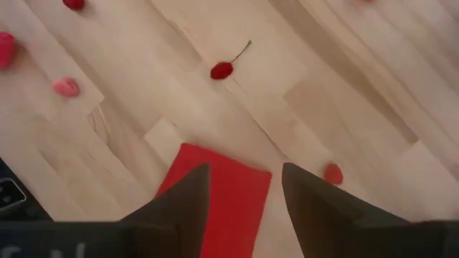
Up or down, and how much, to bring the fingers in line with the red strawberry at pixel (333,174) in the wrist camera picture? Answer in meters. Round it. Return JSON. Positive means up. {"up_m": -0.10}
How much more must the gripper move forward for its fingers to be level with the red strawberry at pixel (333,174)? Answer in meters. Round it. Return JSON. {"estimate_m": 0.17}
Give the lateral move that would center the gripper on the red strawberry at pixel (333,174). Answer in meters. Round it. Return JSON. Positive means left. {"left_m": -0.13}
